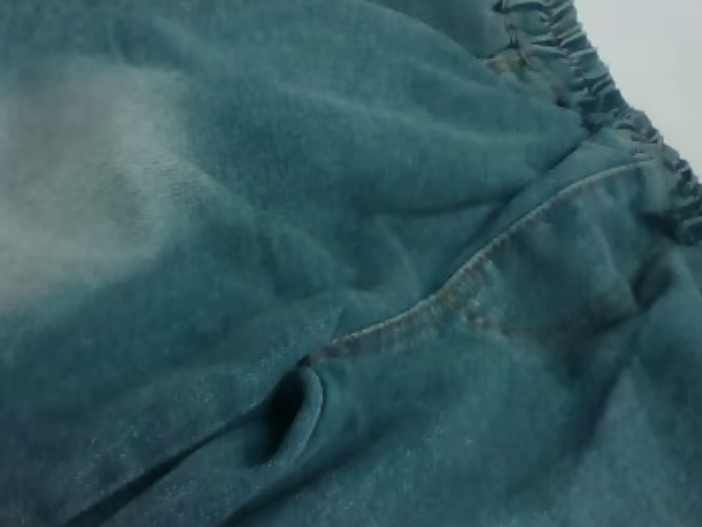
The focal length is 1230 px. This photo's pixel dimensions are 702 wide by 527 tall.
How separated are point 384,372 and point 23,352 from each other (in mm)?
110

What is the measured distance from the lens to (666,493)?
39.3 cm

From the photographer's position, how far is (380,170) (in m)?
0.415

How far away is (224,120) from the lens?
385mm

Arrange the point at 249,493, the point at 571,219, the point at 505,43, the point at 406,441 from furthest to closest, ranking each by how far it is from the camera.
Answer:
the point at 505,43
the point at 571,219
the point at 406,441
the point at 249,493

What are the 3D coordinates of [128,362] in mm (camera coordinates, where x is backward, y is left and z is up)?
(-324, 59, -26)

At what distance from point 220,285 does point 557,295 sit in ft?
0.415

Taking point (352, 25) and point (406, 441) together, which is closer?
point (406, 441)

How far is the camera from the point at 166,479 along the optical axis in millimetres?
285

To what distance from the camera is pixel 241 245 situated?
0.373 metres

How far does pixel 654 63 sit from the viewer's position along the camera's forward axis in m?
0.622

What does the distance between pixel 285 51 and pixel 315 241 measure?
72mm

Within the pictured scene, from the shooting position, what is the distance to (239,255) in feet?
1.217

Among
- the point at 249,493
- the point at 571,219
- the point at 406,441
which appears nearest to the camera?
the point at 249,493

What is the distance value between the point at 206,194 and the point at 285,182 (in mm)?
36

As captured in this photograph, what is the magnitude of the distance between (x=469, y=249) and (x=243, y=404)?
0.138 meters

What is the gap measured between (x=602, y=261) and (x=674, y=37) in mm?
266

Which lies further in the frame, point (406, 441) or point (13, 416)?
point (406, 441)

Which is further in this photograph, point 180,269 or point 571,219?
point 571,219

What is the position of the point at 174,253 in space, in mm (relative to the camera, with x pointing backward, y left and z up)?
(-354, 51, 3)

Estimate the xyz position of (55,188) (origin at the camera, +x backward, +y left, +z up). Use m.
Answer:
(-0.345, 0.084, 0.021)

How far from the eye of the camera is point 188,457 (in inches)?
11.59

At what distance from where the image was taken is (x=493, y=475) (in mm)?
362
